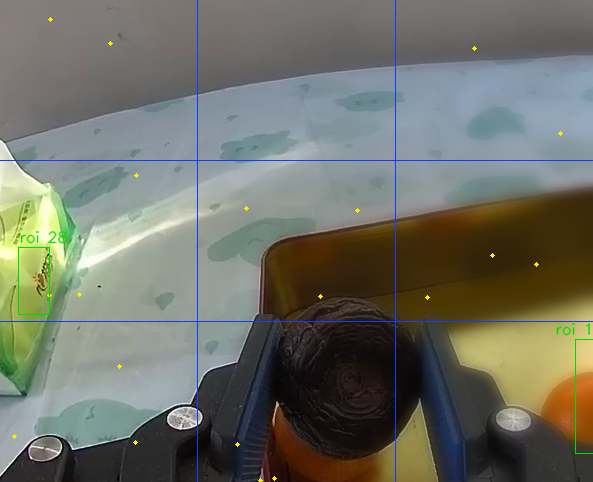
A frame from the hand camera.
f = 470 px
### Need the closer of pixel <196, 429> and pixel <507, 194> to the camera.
Pixel <196, 429>.

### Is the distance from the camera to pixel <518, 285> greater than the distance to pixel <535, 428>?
Yes.

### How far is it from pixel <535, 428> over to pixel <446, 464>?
18 millimetres.

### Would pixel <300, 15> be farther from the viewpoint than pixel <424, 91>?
Yes.

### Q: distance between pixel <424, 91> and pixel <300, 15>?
229 millimetres.

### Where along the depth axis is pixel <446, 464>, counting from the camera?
79 millimetres.

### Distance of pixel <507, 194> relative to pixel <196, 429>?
275 millimetres.

